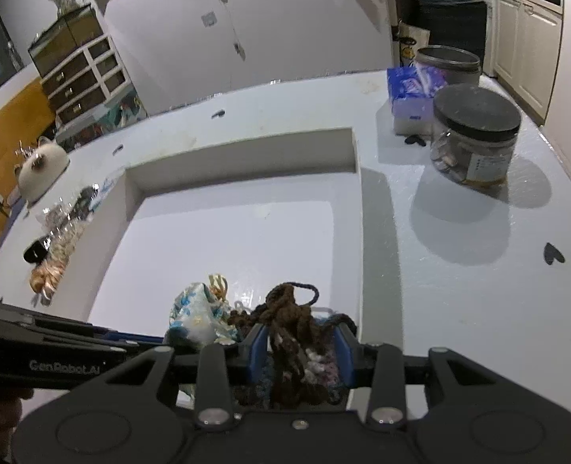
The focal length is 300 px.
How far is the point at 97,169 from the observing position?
55.5cm

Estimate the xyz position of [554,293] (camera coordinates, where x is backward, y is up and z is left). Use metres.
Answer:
(-0.173, -0.048, -0.235)

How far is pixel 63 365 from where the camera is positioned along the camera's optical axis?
8.1cm

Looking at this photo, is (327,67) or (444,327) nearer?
(444,327)

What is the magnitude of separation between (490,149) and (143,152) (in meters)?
0.561

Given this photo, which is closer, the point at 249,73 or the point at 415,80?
the point at 415,80

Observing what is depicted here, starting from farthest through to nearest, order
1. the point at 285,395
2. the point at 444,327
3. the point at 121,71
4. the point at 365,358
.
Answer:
the point at 121,71, the point at 444,327, the point at 285,395, the point at 365,358

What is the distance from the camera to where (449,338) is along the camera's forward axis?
0.612ft

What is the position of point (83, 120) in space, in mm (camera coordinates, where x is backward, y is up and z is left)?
(-992, 499, 871)

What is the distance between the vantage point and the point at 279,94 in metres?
0.513

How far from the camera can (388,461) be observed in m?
0.038

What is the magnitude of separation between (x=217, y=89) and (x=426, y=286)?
4.153 feet

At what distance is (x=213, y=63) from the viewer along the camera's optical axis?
109.7 cm

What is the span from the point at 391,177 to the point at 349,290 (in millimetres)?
146

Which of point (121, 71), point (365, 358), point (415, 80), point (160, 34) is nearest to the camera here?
point (365, 358)

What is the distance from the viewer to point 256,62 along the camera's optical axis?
1080 millimetres

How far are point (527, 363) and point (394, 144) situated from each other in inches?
11.24

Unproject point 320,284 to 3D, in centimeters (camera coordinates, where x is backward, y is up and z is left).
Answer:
(-24.5, -4.4, -2.9)

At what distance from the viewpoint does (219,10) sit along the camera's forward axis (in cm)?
90.6

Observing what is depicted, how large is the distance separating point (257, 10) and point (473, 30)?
0.865m

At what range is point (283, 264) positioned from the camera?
267 millimetres

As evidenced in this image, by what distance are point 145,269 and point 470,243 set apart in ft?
1.113

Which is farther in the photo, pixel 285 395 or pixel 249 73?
pixel 249 73
